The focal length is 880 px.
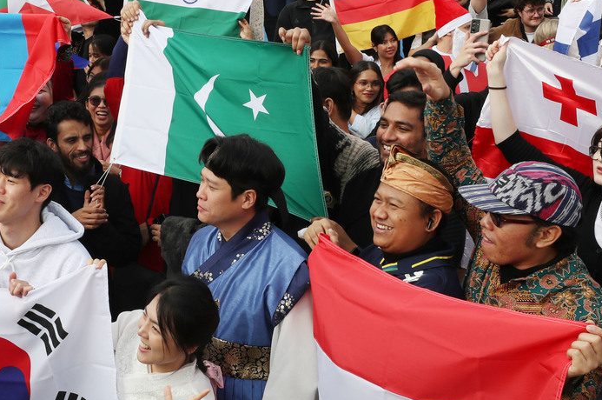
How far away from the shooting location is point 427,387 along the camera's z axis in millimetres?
2980

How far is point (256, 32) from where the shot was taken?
777cm

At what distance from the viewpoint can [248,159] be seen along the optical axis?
3.32m

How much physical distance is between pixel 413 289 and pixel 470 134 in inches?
86.5

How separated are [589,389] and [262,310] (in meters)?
1.08

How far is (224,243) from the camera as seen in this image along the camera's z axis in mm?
3404

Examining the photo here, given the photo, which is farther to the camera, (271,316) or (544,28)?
(544,28)

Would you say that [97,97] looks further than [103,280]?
Yes

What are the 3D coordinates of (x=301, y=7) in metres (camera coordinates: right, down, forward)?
(0.00, -1.49, 6.81)

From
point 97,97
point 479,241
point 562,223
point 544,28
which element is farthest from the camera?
point 544,28

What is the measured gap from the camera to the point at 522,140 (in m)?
4.32

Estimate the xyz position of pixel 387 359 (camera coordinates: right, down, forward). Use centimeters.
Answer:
(28, 52, 304)

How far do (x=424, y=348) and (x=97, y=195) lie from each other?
1782 millimetres

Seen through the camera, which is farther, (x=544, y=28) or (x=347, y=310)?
(x=544, y=28)

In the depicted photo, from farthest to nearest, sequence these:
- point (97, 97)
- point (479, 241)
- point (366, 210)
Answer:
point (97, 97) > point (366, 210) > point (479, 241)

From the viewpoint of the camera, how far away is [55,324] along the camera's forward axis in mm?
3269

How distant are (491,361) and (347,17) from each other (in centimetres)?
450

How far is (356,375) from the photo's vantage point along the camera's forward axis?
122 inches

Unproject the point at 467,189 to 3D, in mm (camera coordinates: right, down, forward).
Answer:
(558, -41, 3089)

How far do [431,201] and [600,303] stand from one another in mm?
644

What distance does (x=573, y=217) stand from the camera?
2982 millimetres

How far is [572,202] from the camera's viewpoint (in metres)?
2.98

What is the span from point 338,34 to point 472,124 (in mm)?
1611
